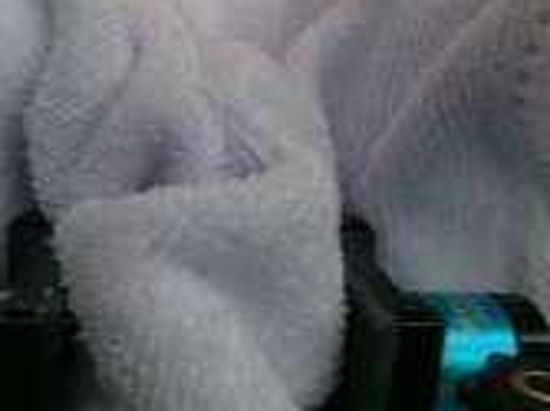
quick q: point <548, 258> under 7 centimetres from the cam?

nope

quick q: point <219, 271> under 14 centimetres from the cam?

yep

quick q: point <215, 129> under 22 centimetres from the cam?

yep

